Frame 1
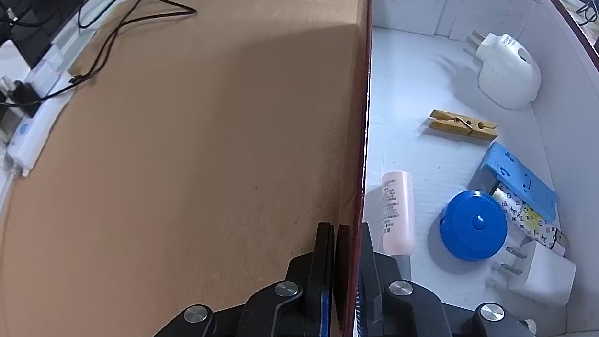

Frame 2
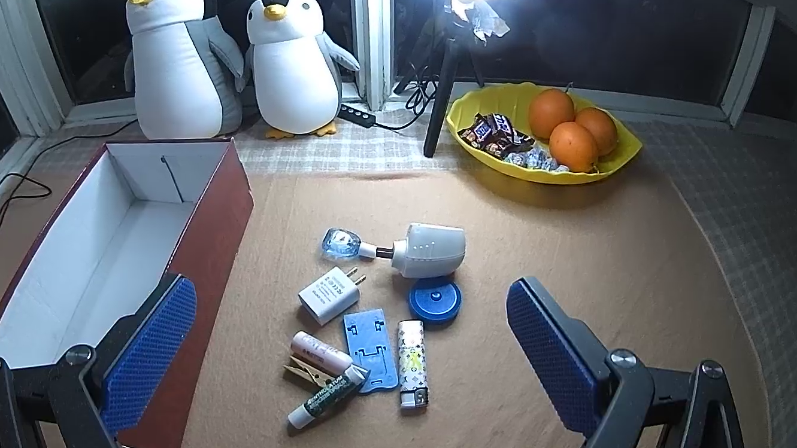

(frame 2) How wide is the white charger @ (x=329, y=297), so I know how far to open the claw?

roughly 40 millimetres

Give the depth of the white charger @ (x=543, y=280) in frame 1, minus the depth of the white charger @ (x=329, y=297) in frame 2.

-171 millimetres

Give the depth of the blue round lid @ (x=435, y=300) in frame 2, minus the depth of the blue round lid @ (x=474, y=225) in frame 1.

145 millimetres

